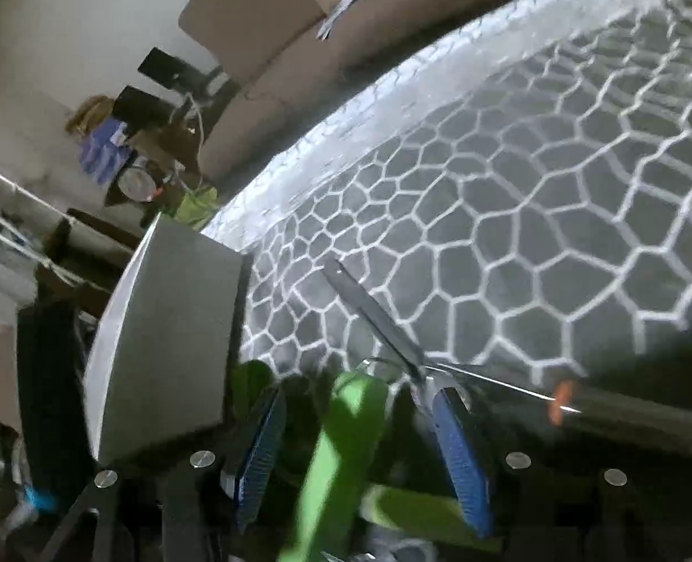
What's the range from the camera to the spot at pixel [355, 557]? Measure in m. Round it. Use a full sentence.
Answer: From the lens, the spot at pixel [355, 557] is about 0.13 m away.
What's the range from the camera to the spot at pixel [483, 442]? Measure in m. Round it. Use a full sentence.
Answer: From the lens, the spot at pixel [483, 442] is about 0.08 m away.
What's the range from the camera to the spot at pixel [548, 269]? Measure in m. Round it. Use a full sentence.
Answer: From the lens, the spot at pixel [548, 269] is about 0.14 m away.
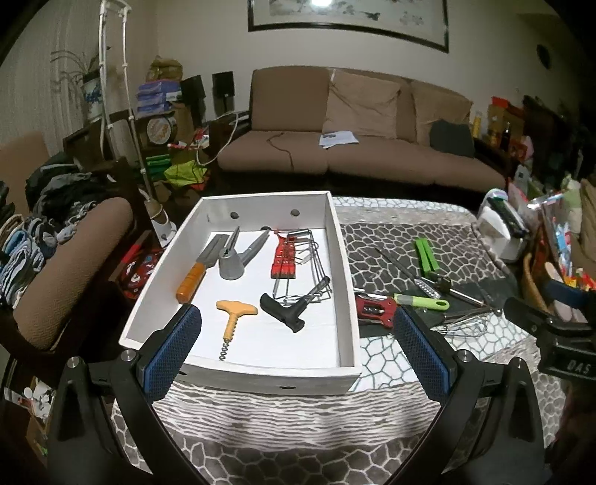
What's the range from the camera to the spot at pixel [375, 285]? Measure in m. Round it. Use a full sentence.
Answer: From the lens, the spot at pixel [375, 285] is about 0.44 m away.
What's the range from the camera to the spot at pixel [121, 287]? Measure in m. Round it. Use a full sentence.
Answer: From the lens, the spot at pixel [121, 287] is about 0.61 m away.
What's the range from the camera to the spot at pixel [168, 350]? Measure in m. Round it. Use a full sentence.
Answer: From the lens, the spot at pixel [168, 350] is about 0.07 m away.
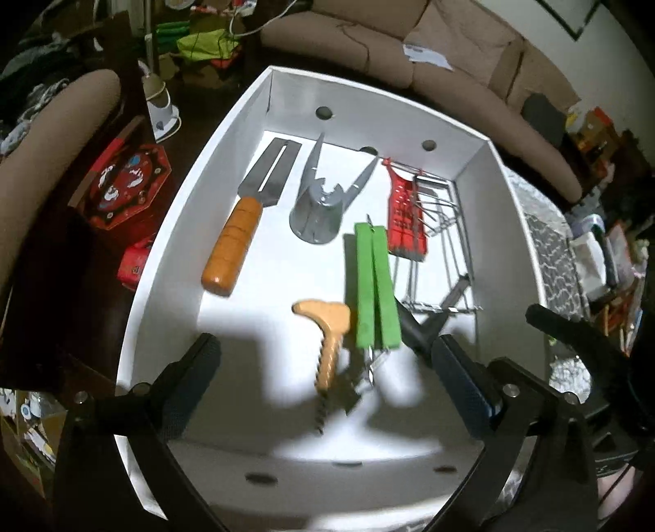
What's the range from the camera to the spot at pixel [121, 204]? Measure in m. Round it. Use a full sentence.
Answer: From the lens, the spot at pixel [121, 204] is about 0.40 m away.
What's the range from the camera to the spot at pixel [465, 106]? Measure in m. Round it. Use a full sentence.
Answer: From the lens, the spot at pixel [465, 106] is about 0.74 m away.
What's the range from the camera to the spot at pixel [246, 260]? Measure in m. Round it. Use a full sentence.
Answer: From the lens, the spot at pixel [246, 260] is about 0.23 m away.
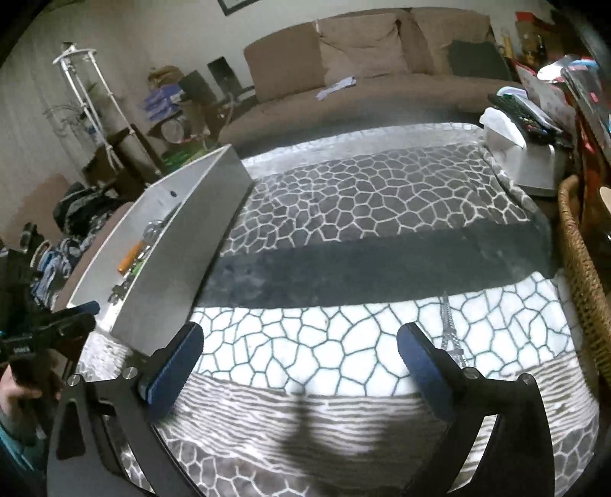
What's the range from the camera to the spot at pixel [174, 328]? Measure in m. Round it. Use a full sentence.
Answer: From the lens, the spot at pixel [174, 328] is about 0.27 m away.
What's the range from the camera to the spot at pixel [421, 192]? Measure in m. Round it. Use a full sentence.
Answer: From the lens, the spot at pixel [421, 192] is about 0.31 m away.
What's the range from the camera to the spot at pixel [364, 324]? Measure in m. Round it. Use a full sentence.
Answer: From the lens, the spot at pixel [364, 324] is about 0.22 m away.
